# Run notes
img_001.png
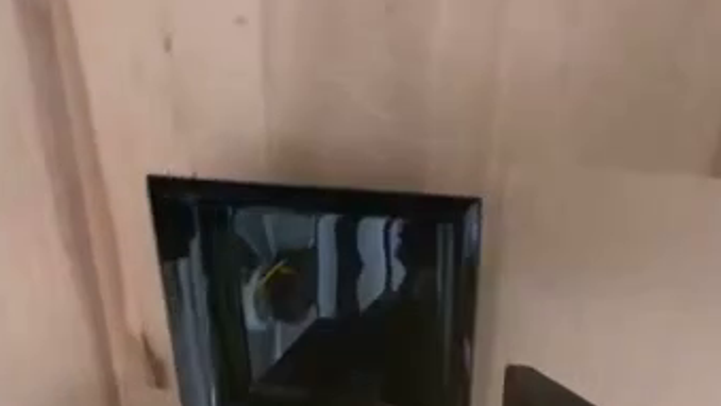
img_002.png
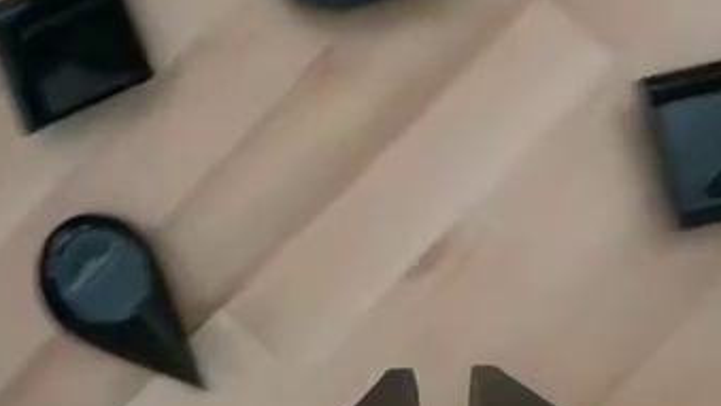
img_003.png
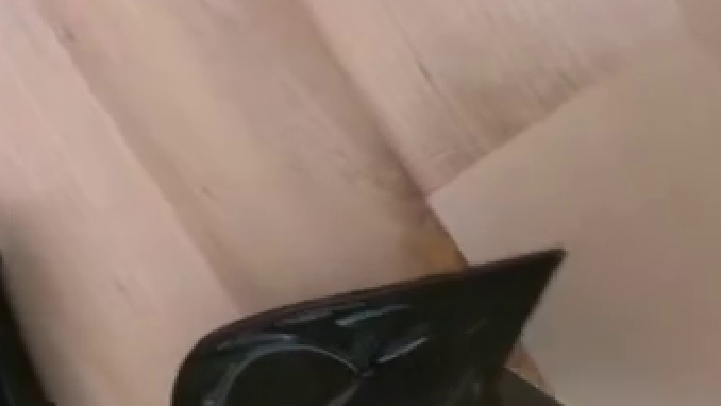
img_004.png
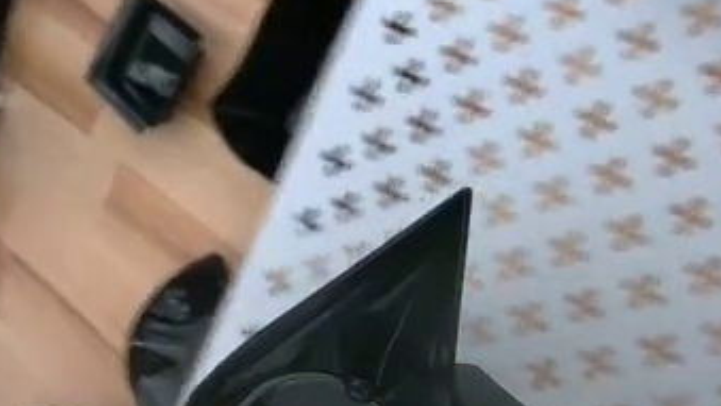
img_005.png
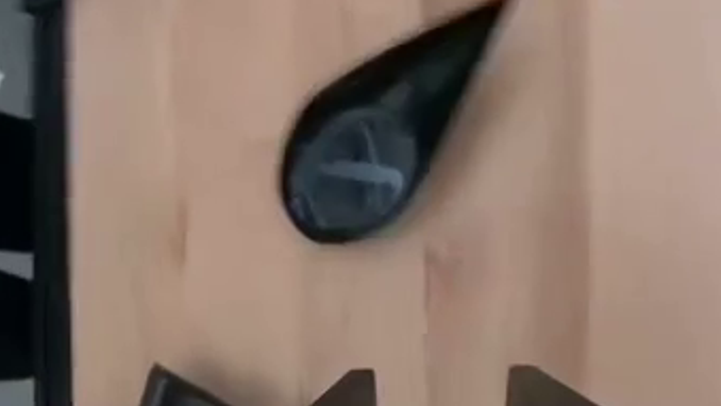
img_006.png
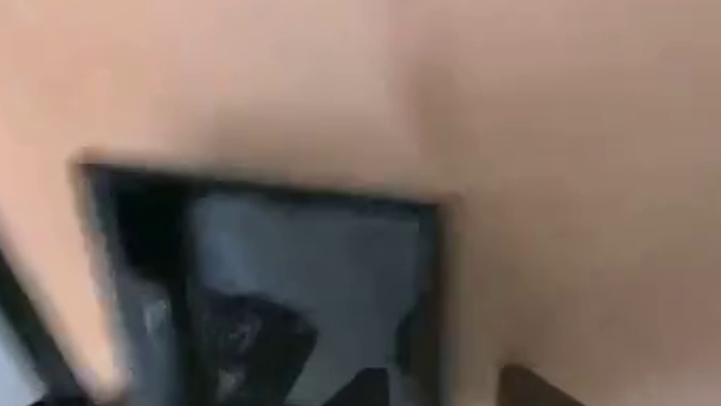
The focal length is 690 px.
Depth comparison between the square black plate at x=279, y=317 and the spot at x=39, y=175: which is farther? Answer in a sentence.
Of the square black plate at x=279, y=317 and the spot at x=39, y=175, the camera is farther from the spot at x=39, y=175.
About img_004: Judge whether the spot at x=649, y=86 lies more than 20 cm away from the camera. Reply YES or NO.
NO.
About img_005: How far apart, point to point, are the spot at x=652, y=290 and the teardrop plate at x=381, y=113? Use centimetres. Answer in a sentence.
The spot at x=652, y=290 and the teardrop plate at x=381, y=113 sit about 9.2 cm from each other.
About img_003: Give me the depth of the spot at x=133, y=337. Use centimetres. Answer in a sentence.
The spot at x=133, y=337 has a depth from the camera of 14.3 cm.
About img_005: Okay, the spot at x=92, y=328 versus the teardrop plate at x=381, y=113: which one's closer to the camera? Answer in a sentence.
Depth-wise, of the spot at x=92, y=328 and the teardrop plate at x=381, y=113, the nearer is the teardrop plate at x=381, y=113.
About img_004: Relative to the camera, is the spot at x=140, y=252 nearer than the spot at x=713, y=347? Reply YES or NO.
NO.
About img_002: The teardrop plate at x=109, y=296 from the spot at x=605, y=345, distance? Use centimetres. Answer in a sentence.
The distance from the teardrop plate at x=109, y=296 to the spot at x=605, y=345 is 19.5 cm.
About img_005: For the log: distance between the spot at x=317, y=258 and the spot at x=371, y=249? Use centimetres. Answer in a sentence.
Taking depth into account, the spot at x=317, y=258 and the spot at x=371, y=249 are 1.9 cm apart.
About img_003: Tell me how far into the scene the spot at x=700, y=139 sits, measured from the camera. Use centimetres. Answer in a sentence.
Seen from the camera, the spot at x=700, y=139 lies at a depth of 9.2 cm.
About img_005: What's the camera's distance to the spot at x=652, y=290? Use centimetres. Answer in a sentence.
The estimated depth of the spot at x=652, y=290 from the camera is 18.8 cm.
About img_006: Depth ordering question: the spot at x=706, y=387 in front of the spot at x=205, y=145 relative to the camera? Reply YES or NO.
YES.
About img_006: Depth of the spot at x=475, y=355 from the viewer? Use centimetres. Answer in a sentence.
Seen from the camera, the spot at x=475, y=355 lies at a depth of 10.0 cm.
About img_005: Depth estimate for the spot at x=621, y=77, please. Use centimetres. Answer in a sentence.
The camera is separated from the spot at x=621, y=77 by 19.8 cm.
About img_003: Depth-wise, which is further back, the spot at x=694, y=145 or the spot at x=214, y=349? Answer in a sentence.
From the camera's viewpoint, the farther of the spot at x=694, y=145 and the spot at x=214, y=349 is the spot at x=214, y=349.
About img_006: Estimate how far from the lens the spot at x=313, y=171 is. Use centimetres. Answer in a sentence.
Measured from the camera, the spot at x=313, y=171 is 10.3 cm away.
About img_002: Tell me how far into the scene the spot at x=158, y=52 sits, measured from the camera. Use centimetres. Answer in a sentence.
The spot at x=158, y=52 has a depth from the camera of 30.8 cm.
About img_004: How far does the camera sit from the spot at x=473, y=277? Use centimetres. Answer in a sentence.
The camera is separated from the spot at x=473, y=277 by 14.0 cm.
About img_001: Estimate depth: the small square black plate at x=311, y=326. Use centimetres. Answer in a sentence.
Along the camera's viewing axis, the small square black plate at x=311, y=326 is 12.3 cm out.
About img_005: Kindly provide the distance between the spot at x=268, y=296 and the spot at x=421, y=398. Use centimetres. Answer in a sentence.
The distance from the spot at x=268, y=296 to the spot at x=421, y=398 is 6.3 cm.
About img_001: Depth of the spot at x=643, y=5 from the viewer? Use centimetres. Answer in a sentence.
The range from the camera to the spot at x=643, y=5 is 10.9 cm.
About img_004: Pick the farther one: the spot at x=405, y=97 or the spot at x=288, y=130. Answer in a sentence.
Comparing the spot at x=288, y=130 and the spot at x=405, y=97, the more distant object is the spot at x=288, y=130.
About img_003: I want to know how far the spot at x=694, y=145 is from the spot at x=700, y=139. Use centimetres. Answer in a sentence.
The distance of the spot at x=694, y=145 from the spot at x=700, y=139 is about 0.1 cm.
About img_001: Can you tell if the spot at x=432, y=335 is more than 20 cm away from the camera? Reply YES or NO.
NO.
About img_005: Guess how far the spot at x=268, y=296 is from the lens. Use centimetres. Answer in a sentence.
From where the picture was taken, the spot at x=268, y=296 is about 23.5 cm away.
